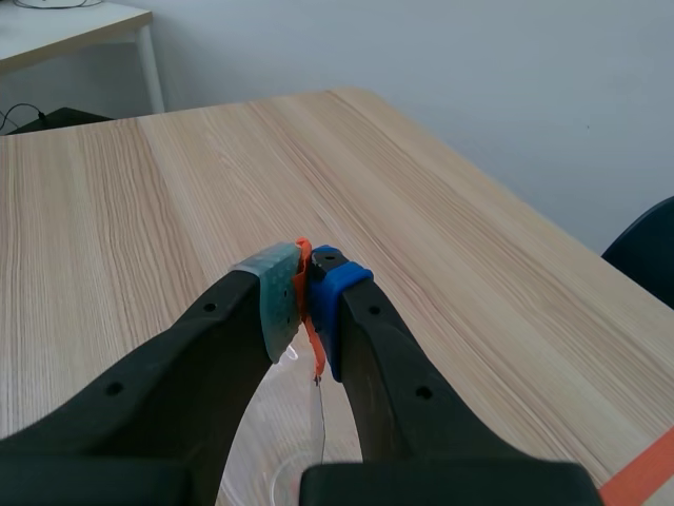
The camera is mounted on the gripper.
The camera's distance to the surface at <90, 293> comes out to 36.3 centimeters.
The camera's distance to the surface at <164, 40> comes out to 103.0 centimeters.
The camera's distance to the surface at <344, 195> comes out to 50.3 centimeters.
The camera's distance to the surface at <637, 376> comes out to 34.7 centimeters.
The camera's distance to the surface at <98, 478> comes out to 4.2 centimeters.
